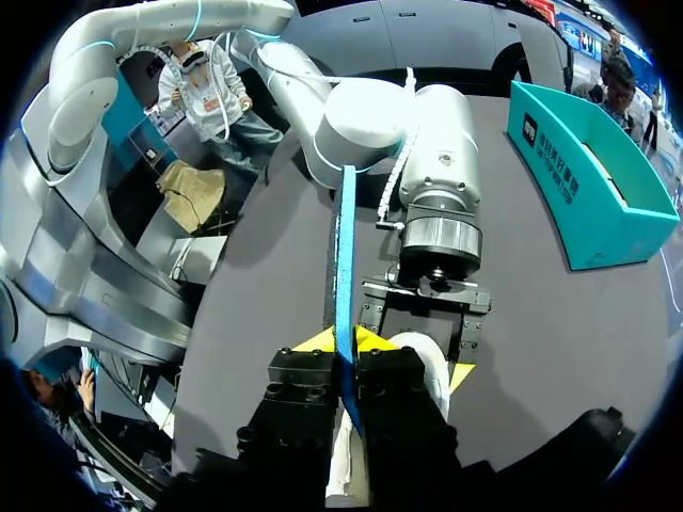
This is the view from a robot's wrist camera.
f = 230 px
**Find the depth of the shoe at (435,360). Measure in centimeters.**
13.5

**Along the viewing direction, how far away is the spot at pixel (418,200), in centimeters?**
21.4

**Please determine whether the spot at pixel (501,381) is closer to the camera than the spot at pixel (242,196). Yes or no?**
yes

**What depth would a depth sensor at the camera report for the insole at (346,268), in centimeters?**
10.2

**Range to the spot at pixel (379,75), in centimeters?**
181.0

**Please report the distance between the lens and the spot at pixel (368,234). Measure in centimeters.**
33.9

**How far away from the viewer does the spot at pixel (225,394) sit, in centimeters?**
24.7

